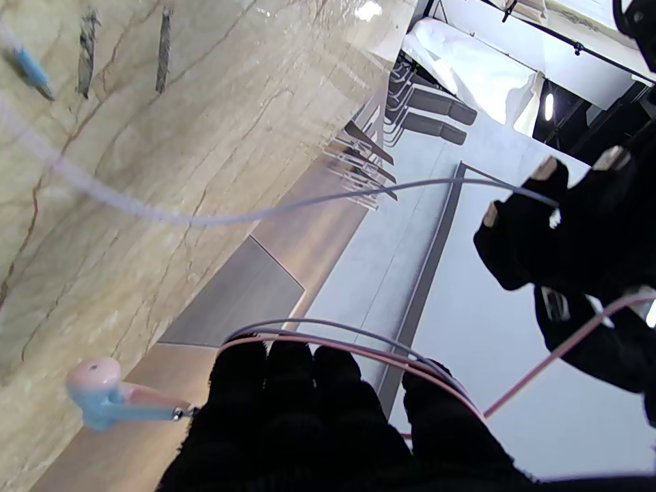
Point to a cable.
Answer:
(576,337)

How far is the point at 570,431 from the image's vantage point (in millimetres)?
579

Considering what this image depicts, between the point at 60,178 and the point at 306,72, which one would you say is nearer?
the point at 60,178

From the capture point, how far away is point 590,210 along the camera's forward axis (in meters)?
0.145

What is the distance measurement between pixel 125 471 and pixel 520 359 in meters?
0.599

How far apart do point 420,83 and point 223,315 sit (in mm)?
998

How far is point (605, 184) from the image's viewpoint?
0.141m

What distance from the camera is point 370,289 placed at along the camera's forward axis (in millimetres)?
639

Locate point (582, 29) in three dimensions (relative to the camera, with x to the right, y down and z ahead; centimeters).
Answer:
(134.3, -114.3, 183.8)

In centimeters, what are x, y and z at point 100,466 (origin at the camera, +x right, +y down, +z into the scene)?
(-23.1, 22.5, 39.9)

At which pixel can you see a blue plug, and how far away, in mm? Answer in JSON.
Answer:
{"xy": [30, 68], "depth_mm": 173}

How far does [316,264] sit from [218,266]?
17.3 cm

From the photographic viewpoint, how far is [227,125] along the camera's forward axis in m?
0.352

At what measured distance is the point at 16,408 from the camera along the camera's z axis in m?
0.282

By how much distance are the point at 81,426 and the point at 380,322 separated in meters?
0.396

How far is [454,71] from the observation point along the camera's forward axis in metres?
3.965

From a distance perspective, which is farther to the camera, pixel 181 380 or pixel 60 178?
pixel 181 380

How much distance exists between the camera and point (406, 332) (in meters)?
0.605

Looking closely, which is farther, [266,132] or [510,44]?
[510,44]
